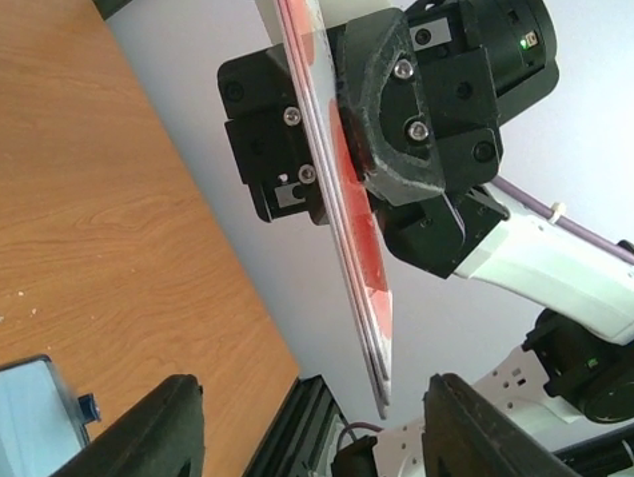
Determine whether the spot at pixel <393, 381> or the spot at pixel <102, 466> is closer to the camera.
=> spot at pixel <102, 466>
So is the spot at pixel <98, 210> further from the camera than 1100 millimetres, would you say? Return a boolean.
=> false
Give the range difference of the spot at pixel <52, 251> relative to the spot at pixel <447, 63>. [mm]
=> 284
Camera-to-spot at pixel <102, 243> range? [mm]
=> 546
